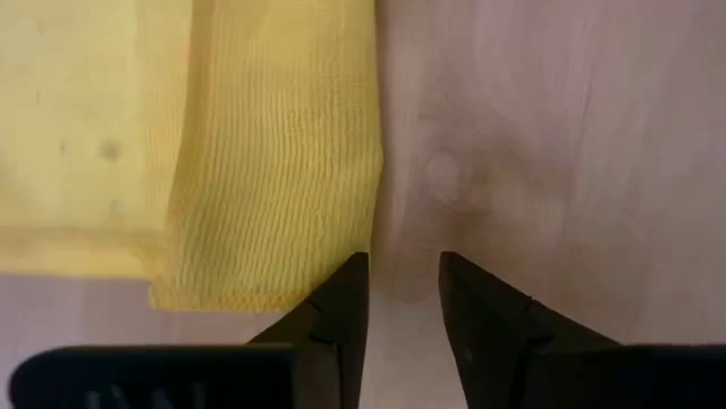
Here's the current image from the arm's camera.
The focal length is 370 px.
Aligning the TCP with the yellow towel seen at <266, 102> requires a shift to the left.
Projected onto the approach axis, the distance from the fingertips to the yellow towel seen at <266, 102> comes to 2.4 centimeters.
